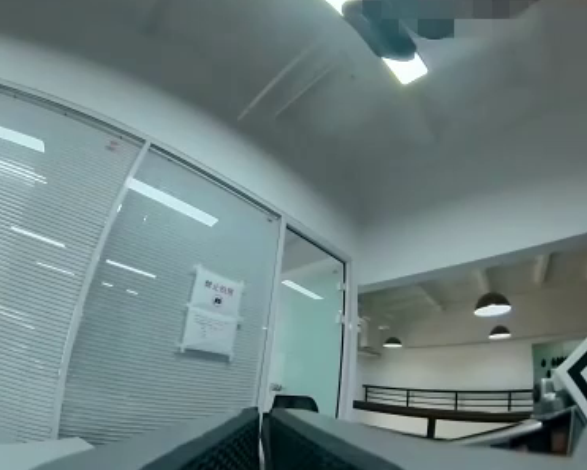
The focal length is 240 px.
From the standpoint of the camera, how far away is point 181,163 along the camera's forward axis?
1.549 m

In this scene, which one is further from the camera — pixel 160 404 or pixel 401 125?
pixel 401 125

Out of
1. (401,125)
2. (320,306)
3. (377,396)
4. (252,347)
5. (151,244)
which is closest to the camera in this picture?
(151,244)

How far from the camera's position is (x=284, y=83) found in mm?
2317

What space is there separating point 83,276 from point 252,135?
5.971 feet

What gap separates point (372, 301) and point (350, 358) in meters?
3.997

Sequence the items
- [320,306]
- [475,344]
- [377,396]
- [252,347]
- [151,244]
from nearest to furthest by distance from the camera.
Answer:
1. [151,244]
2. [252,347]
3. [320,306]
4. [475,344]
5. [377,396]

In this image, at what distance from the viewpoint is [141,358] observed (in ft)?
3.094

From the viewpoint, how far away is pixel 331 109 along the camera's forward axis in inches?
103.92

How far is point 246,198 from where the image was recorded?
6.087 ft

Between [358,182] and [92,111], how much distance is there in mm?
3058

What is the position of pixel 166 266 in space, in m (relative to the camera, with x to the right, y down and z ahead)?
(-0.712, 0.159, 1.229)

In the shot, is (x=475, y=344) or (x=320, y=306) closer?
(x=320, y=306)

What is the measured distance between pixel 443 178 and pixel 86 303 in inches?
123.79

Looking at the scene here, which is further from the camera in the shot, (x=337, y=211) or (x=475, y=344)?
(x=475, y=344)

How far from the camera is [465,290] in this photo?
5.210 meters

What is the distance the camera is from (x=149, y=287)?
1117 mm

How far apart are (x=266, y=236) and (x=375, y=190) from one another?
184.0 centimetres

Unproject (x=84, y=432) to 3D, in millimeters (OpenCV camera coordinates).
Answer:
(-948, 859, 596)

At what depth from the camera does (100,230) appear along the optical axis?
1037mm

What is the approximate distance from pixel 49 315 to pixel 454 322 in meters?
7.420

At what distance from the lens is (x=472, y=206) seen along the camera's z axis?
2040 millimetres

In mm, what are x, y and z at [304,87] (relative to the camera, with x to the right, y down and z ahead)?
(117, -1282, 2017)
